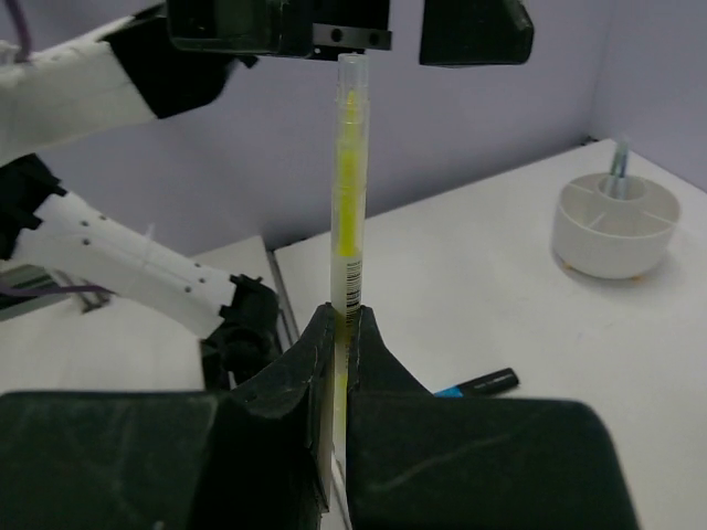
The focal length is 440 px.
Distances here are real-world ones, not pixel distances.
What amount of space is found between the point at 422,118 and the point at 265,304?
45.5cm

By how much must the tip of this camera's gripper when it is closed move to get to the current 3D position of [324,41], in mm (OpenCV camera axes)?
(-13, -123, 55)

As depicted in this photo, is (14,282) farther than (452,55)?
Yes

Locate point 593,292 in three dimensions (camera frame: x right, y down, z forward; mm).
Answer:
(319, 42, 596)

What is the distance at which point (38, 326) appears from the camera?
0.716 metres

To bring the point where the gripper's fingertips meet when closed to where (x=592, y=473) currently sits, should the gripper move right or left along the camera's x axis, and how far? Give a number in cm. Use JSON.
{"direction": "right", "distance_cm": 2.2}

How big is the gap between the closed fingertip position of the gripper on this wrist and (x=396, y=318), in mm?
474

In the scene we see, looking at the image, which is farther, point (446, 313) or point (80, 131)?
point (446, 313)

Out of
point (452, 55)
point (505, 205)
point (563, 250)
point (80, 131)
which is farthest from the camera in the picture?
point (505, 205)

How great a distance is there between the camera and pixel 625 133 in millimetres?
826

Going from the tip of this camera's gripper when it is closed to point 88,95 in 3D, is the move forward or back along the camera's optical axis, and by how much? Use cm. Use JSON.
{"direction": "forward", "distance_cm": 14.0}

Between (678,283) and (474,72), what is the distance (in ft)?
1.496

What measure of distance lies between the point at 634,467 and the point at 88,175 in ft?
2.560

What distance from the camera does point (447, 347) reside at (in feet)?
1.864

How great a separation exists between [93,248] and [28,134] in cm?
11.9

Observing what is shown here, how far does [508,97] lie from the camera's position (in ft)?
2.619

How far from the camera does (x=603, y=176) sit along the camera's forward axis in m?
0.600

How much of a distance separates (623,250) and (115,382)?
2.325 feet

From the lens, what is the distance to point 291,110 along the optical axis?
673 millimetres

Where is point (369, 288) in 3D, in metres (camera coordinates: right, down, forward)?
(0.010, 0.041, 0.667)

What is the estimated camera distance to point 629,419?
1.528ft

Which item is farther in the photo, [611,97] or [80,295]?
[611,97]

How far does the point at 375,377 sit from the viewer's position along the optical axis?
0.085 m

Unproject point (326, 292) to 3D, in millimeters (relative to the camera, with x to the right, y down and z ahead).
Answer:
(-57, 47, 677)

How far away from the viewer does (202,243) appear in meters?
0.764

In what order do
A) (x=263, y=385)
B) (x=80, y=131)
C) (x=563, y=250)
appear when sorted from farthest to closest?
(x=563, y=250)
(x=80, y=131)
(x=263, y=385)

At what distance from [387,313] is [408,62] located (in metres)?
0.400
